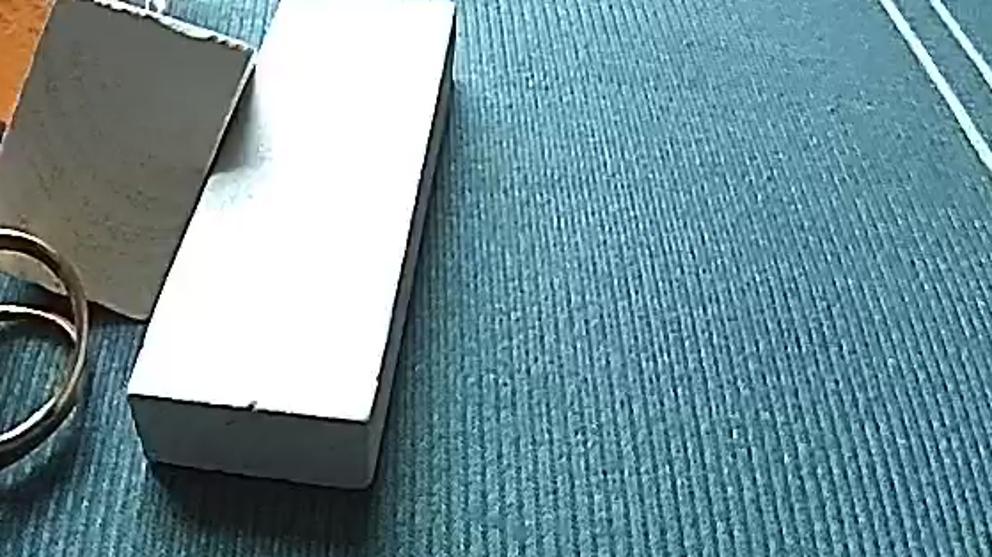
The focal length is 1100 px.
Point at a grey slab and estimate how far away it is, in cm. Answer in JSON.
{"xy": [109, 144], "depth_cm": 14.8}
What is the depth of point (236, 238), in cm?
14.2
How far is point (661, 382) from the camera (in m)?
0.145
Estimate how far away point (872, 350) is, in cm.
14.8
